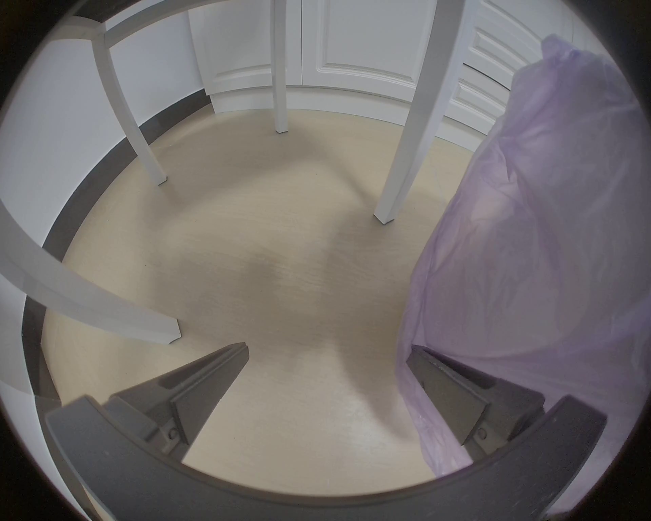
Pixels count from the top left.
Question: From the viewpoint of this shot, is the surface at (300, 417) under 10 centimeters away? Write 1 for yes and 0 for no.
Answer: 0

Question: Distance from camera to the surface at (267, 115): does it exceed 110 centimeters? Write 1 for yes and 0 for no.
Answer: 0

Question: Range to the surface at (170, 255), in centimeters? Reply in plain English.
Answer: The range from the camera to the surface at (170, 255) is 21 centimeters.

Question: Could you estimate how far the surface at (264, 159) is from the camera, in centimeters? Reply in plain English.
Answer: Relative to the camera, the surface at (264, 159) sits at a depth of 33 centimeters.

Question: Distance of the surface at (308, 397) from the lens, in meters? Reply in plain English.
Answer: The estimated depth of the surface at (308, 397) from the camera is 0.15 meters.

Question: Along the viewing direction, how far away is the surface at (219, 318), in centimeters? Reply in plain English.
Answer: From the viewpoint of this photo, the surface at (219, 318) is 18 centimeters away.

